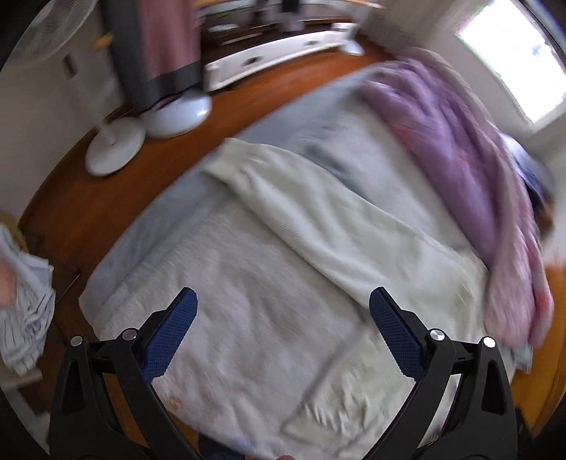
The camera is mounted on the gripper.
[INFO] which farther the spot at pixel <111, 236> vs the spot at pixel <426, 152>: the spot at pixel <111, 236>
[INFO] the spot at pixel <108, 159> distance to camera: 0.802 metres
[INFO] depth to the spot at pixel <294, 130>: 0.451 metres
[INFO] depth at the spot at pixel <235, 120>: 1.031 metres
